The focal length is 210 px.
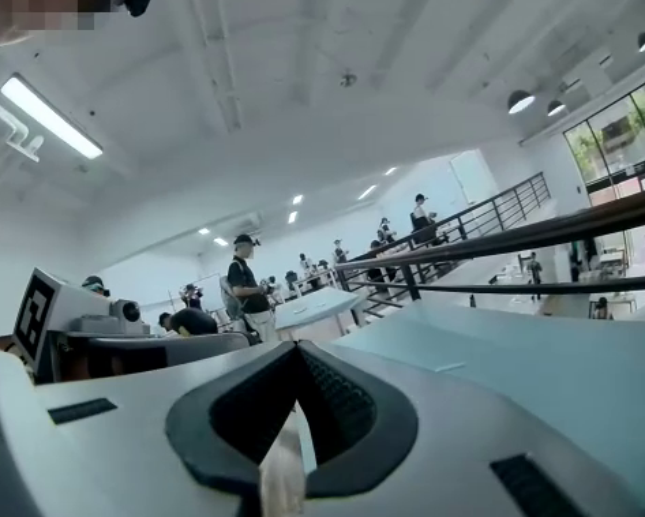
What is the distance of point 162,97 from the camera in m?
1.534

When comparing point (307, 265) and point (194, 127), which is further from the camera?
point (307, 265)

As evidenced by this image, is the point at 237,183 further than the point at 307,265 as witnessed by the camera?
No

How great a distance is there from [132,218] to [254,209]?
6.079 ft

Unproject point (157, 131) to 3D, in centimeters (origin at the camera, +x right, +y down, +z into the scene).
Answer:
(-217.3, -168.4, 191.2)

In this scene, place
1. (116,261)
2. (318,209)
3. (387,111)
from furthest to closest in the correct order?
(318,209) → (387,111) → (116,261)

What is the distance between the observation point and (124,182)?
2160mm

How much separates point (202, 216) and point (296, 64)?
254.0cm

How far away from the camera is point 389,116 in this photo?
3.390m

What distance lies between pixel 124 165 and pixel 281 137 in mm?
2438

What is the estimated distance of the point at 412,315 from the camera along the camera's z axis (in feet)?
3.490

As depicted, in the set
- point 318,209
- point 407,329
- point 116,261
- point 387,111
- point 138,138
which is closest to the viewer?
point 407,329

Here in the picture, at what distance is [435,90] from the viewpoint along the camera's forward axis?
3.496 meters

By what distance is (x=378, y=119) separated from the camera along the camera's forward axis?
10.921 feet

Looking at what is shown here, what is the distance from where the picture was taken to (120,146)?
66.93 inches

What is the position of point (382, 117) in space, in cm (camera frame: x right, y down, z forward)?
(120.4, -261.6, 335.3)

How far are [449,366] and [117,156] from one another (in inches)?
148.01

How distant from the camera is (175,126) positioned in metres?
2.014

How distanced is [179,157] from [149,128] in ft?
2.156

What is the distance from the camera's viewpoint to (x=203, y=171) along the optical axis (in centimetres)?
253.6

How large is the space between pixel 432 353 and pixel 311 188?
277.3 cm

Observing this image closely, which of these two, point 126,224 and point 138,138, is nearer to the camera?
point 138,138

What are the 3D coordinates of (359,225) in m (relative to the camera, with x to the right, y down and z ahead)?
(1.058, -0.921, 5.797)
